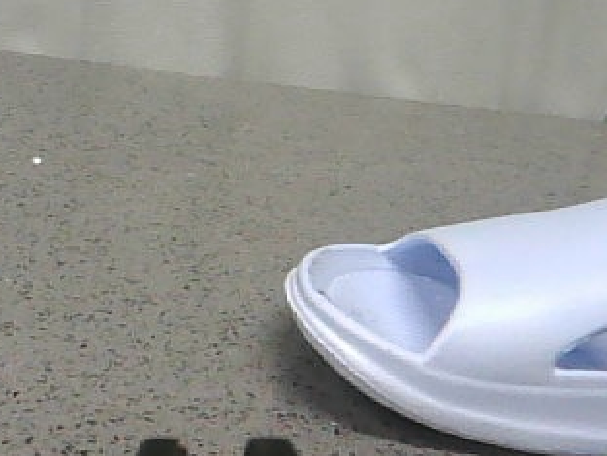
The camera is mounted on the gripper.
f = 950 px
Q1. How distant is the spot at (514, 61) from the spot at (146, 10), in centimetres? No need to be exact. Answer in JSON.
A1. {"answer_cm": 24}

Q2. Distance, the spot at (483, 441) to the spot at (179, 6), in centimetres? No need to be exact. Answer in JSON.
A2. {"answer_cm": 41}

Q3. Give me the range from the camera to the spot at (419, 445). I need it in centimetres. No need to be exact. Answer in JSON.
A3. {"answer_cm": 28}

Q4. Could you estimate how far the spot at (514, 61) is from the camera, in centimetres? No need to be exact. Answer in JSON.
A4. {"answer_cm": 64}

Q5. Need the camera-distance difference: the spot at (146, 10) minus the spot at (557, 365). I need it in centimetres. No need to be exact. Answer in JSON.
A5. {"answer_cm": 32}

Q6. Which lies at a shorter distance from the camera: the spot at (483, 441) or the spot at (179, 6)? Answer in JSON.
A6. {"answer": "spot at (483, 441)"}

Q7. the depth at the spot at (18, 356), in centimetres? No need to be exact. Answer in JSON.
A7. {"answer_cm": 29}

